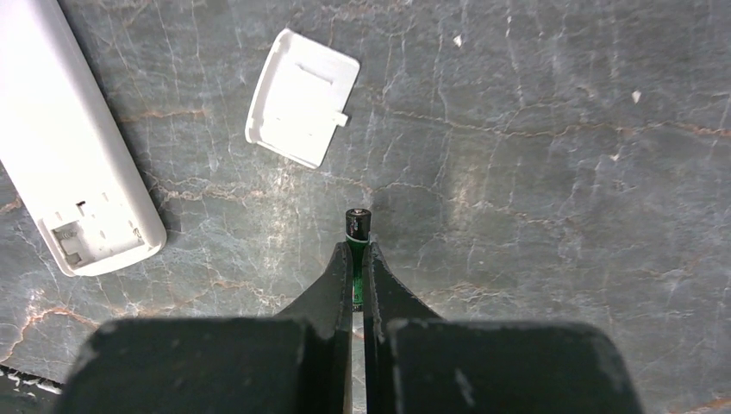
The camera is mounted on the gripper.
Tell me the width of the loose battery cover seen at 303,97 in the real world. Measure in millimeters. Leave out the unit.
41

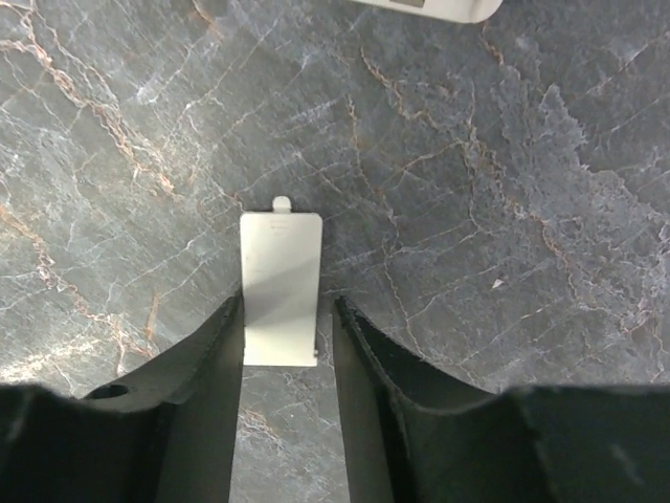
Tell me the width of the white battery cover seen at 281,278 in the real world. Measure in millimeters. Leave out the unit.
24

